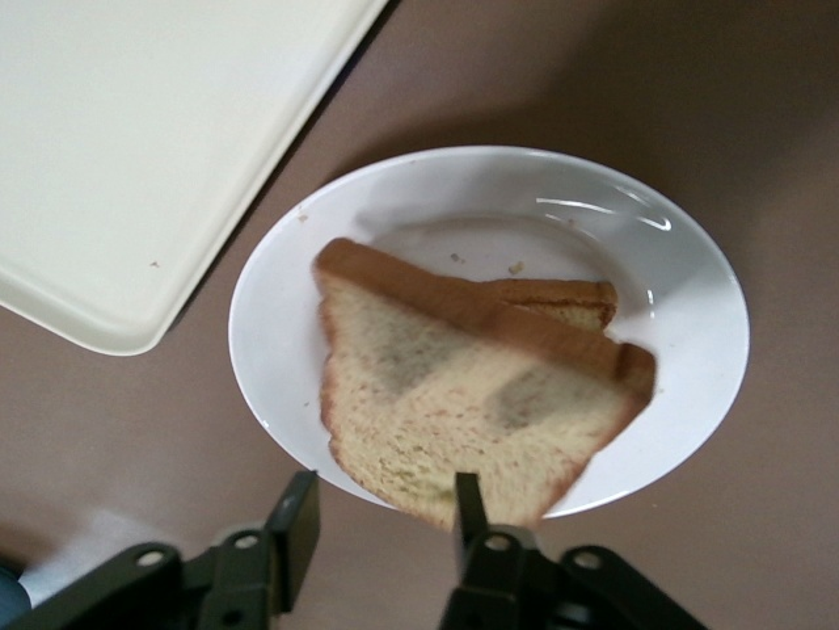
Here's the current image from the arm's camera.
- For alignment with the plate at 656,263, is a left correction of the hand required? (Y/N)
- N.
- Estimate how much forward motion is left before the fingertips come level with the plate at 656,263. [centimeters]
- 3.2 centimeters.
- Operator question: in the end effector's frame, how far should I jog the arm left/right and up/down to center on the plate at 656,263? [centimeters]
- 9.8 centimeters right / 7.7 centimeters up.
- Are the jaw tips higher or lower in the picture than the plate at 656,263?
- Lower.
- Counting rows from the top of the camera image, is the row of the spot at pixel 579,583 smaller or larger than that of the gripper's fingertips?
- Larger.
